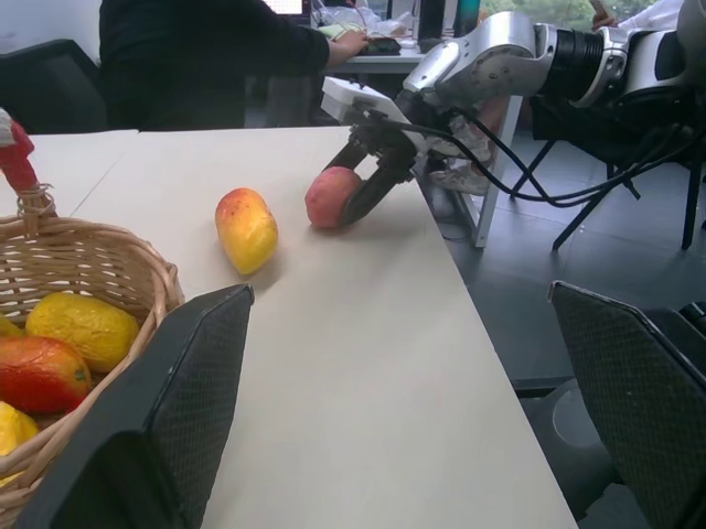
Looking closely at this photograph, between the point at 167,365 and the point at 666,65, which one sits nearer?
the point at 167,365

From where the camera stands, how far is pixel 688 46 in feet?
0.978

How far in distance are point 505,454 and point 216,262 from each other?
0.300 m

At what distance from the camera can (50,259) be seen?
285 mm

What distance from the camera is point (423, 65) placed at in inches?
15.70

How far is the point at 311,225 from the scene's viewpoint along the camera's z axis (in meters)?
0.477

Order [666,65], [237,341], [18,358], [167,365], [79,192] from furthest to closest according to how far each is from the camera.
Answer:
[79,192]
[666,65]
[18,358]
[237,341]
[167,365]

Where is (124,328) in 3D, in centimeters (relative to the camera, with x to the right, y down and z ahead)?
(-14.7, 4.0, 27.7)

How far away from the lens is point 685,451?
0.204 ft

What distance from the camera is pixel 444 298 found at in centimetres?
38.3

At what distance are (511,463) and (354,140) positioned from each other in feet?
1.046

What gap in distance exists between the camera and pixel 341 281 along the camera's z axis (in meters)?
0.401

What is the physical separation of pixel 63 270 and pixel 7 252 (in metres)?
0.033

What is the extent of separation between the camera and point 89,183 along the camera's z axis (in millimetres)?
566

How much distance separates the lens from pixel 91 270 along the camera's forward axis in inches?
11.48

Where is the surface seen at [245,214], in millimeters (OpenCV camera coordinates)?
(-97, -47, 390)

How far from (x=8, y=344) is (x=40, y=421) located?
0.049 meters

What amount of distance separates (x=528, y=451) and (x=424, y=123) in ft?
0.936

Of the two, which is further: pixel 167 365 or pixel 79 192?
pixel 79 192

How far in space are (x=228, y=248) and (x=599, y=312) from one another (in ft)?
1.120

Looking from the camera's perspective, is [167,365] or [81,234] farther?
[81,234]

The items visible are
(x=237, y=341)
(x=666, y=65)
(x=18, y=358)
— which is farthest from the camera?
(x=666, y=65)

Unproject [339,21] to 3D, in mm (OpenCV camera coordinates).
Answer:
(-40, -669, 1178)
